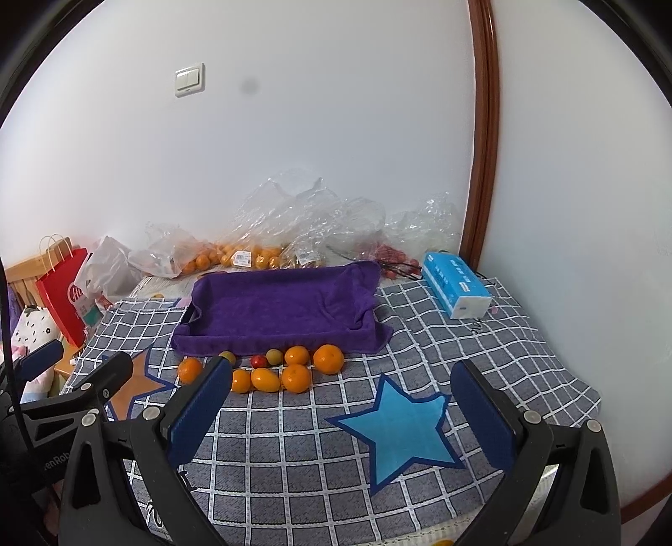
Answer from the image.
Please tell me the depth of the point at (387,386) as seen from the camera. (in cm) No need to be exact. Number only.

34

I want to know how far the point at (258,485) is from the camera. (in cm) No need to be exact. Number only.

21

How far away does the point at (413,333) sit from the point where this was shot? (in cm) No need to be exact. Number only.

43

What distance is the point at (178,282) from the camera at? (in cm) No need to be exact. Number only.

56

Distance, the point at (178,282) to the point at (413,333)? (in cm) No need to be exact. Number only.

56

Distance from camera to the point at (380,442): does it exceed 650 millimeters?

No

